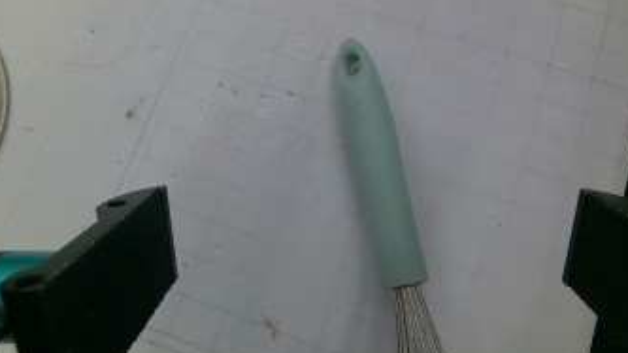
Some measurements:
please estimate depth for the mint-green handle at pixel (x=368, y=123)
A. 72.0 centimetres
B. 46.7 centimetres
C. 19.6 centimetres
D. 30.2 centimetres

C

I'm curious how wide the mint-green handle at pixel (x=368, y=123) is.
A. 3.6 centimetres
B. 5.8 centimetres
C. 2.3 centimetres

C

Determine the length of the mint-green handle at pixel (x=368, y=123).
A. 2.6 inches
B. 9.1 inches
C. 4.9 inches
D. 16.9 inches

C

